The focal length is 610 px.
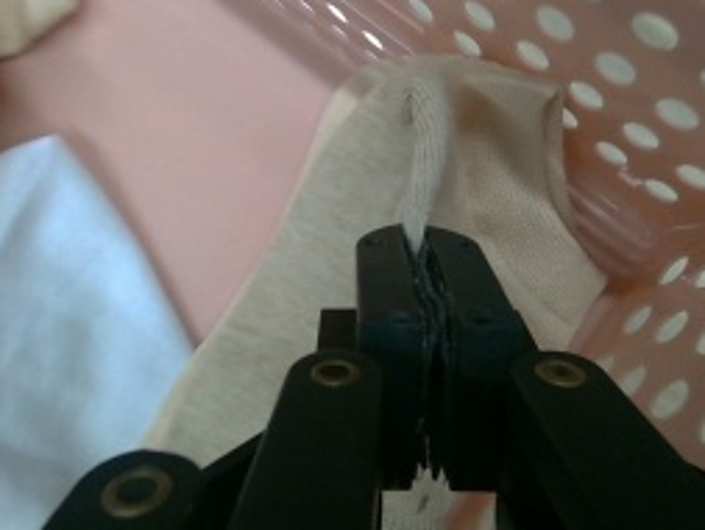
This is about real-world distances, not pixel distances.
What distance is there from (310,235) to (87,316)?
0.063 metres

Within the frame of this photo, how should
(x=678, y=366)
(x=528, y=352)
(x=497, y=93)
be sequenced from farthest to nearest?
(x=497, y=93) > (x=678, y=366) > (x=528, y=352)

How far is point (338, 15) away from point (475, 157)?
0.059 m

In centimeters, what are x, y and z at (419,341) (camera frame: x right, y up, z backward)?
(0.9, -1.0, -8.0)

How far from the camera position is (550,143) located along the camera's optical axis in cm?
14.5

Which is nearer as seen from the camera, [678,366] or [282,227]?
[678,366]

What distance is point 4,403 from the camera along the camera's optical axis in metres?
0.149

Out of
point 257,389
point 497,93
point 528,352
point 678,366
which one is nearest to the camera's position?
point 528,352

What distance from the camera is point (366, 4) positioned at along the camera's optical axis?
6.46 inches

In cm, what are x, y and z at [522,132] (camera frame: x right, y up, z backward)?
(4.1, 3.2, -14.3)

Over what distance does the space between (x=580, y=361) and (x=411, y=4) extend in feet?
0.368

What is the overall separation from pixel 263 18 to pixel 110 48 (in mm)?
46

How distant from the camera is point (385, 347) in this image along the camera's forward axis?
0.261ft

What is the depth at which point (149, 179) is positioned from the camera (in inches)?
6.79

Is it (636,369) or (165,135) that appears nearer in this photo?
(636,369)

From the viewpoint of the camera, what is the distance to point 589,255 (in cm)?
16.3

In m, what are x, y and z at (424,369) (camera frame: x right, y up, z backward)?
(0.010, -0.014, -0.084)

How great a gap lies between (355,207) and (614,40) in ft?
0.246

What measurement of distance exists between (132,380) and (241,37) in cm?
10.1

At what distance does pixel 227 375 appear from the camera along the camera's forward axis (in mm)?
163

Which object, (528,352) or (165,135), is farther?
(165,135)

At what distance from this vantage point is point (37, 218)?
0.518ft

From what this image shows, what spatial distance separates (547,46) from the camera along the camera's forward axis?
127 millimetres
